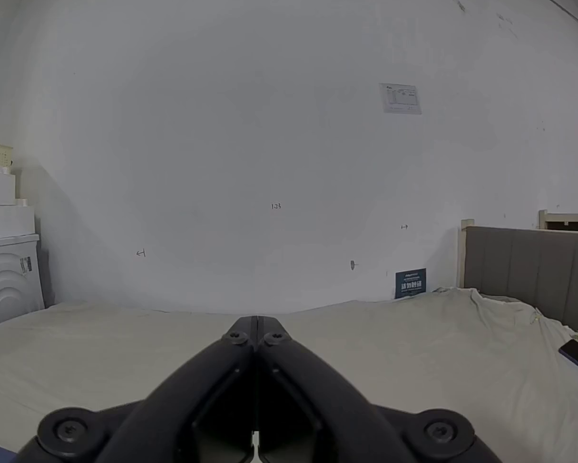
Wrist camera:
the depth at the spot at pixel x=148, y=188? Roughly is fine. Roughly 1.1 metres.
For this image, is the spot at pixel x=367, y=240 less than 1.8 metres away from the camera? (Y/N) Y.
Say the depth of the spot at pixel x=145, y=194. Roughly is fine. Roughly 1.1 metres.
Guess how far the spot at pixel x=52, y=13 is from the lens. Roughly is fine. Roughly 0.9 metres.
